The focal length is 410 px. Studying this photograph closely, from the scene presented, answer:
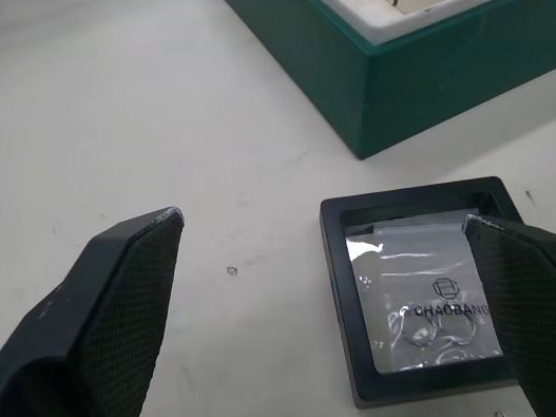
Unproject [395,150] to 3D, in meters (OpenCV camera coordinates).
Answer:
(0.053, -0.026, 0.185)

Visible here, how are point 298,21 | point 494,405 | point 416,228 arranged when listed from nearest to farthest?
point 494,405
point 416,228
point 298,21

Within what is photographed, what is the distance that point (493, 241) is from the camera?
89 mm

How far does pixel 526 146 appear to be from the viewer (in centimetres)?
18.1

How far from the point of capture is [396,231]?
0.154 meters

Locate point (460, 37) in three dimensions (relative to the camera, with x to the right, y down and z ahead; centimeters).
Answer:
(6.9, -6.5, 15.0)

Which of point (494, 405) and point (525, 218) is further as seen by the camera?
point (525, 218)

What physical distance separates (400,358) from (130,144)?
0.154 meters

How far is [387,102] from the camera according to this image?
160mm

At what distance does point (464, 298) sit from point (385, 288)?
0.027 m

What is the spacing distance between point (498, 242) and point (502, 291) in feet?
0.034

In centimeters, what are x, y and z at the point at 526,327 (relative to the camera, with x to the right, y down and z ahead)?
(4.8, 2.3, 7.7)

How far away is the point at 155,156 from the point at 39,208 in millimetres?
55

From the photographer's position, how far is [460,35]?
14.9 cm

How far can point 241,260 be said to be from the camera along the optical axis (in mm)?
163

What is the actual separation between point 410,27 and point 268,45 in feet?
0.345

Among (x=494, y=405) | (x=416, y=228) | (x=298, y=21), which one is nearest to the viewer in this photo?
(x=494, y=405)

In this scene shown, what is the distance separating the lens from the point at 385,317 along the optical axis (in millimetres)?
138

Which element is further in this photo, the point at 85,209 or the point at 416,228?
the point at 85,209

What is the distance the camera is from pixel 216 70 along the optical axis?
0.228 metres

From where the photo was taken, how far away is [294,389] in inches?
5.35
